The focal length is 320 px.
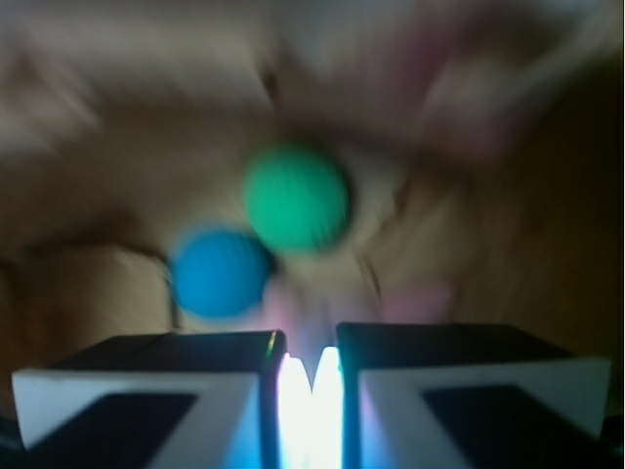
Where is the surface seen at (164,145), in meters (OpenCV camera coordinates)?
(-0.058, -0.041, 0.138)

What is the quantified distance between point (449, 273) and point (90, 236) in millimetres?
181

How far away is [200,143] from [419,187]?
93mm

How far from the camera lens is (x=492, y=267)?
0.419 ft

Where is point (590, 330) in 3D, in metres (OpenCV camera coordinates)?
(0.112, 0.035, 0.112)

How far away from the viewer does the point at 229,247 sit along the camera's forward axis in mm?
122

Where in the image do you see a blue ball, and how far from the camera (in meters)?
(220,274), 0.121 meters

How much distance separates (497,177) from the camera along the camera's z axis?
0.119 meters

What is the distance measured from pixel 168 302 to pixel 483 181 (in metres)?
0.154

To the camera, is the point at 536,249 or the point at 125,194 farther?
the point at 125,194

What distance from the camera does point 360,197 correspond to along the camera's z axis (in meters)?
0.136

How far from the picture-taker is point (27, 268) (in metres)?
0.177

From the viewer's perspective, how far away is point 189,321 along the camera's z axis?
0.536 ft

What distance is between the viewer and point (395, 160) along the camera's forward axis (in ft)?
0.432

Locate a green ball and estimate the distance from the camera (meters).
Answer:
(295,198), 0.111 meters

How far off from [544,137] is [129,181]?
7.02 inches

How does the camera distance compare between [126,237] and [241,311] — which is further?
[126,237]

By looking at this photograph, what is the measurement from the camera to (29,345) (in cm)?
17.6
